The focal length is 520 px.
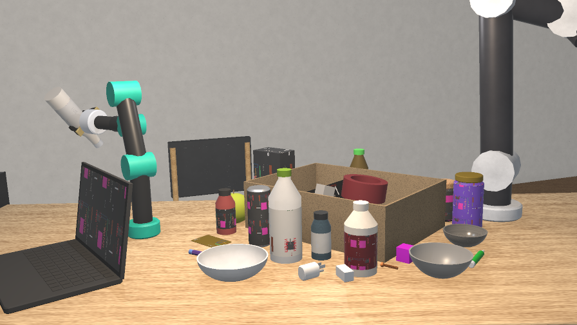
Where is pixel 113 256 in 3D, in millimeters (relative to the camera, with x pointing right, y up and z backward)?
(-346, -186, -1026)

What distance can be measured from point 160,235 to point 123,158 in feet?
0.683

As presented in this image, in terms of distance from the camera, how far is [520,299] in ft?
2.933

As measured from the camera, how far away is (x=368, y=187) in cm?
124.5

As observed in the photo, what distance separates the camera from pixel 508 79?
128.9 centimetres

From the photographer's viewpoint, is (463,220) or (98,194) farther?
(463,220)

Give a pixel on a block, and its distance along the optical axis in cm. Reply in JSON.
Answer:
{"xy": [344, 273], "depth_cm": 97.5}

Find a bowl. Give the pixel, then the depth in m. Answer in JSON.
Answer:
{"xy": [465, 232], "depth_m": 1.200}

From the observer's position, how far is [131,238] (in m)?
1.260

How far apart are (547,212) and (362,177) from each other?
51.5 cm

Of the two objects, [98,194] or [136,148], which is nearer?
[98,194]

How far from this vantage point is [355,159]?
144.7cm

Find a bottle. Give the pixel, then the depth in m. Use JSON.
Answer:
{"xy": [285, 220], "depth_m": 1.060}

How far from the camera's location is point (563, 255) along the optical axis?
3.580ft

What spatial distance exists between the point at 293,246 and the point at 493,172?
0.578 metres

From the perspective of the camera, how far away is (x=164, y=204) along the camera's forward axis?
1567 mm

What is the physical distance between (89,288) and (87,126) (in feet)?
2.385

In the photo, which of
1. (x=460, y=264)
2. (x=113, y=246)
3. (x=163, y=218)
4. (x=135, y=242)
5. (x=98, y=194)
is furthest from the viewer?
(x=163, y=218)

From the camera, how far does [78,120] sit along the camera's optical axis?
1613 mm

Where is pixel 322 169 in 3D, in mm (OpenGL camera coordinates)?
(98, -21, -1508)
